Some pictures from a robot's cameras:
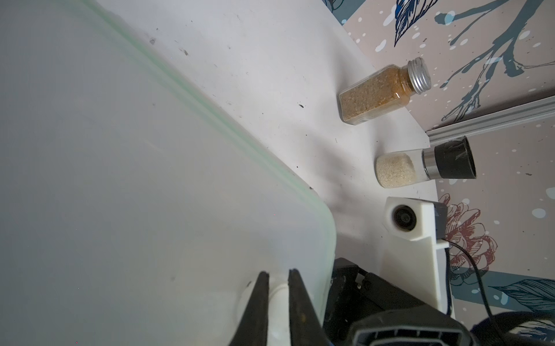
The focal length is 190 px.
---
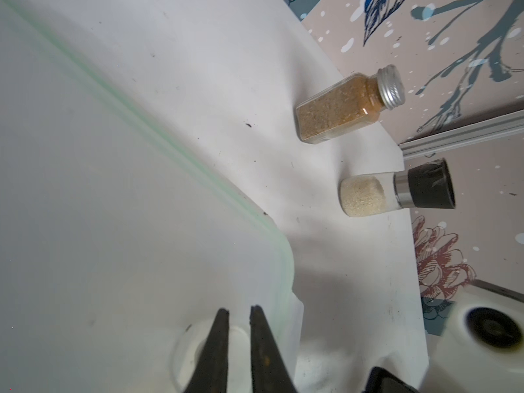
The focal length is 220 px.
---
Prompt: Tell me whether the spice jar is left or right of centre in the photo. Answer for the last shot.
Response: right

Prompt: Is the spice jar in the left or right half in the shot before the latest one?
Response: right

